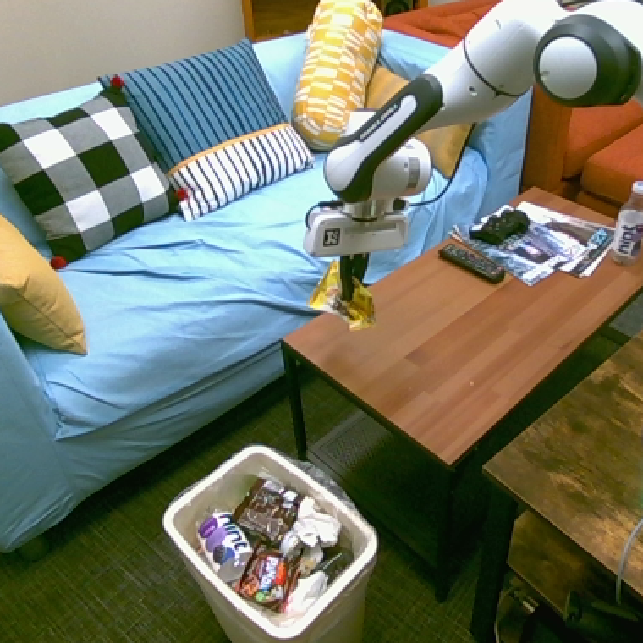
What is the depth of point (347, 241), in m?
1.18
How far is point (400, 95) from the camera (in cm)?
92.8
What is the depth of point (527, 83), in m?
0.88
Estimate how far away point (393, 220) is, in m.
1.22
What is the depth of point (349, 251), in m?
1.19
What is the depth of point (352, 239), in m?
1.18
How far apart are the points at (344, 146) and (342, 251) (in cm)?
23.5
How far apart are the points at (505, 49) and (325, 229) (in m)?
0.45
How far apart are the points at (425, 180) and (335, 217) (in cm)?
17.4
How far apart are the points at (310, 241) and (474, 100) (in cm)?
39.6
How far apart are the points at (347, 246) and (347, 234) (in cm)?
2.2
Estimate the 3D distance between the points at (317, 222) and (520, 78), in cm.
43.2
